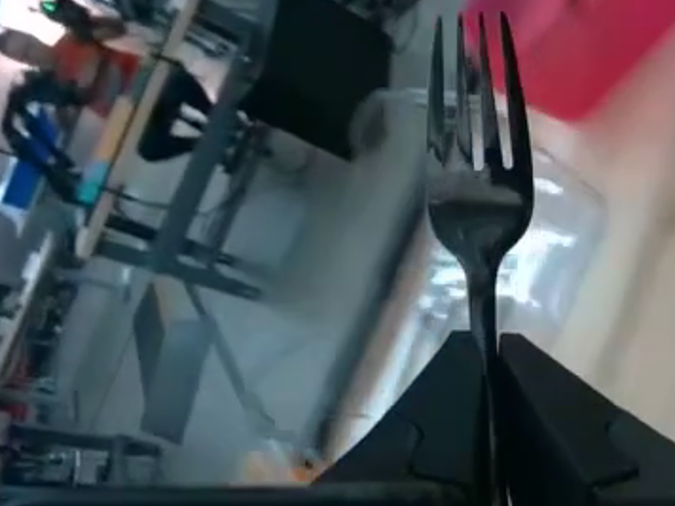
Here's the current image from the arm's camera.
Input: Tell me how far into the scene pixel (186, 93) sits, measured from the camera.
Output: 285.1 centimetres from the camera.
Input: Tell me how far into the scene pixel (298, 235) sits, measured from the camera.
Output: 306.6 centimetres from the camera.
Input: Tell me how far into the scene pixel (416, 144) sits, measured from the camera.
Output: 237.7 centimetres from the camera.
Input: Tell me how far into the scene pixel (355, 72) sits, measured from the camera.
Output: 265.1 centimetres from the camera.
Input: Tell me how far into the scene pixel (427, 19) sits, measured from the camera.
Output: 265.1 centimetres from the camera.
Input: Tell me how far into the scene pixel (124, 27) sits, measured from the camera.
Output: 308.7 centimetres from the camera.
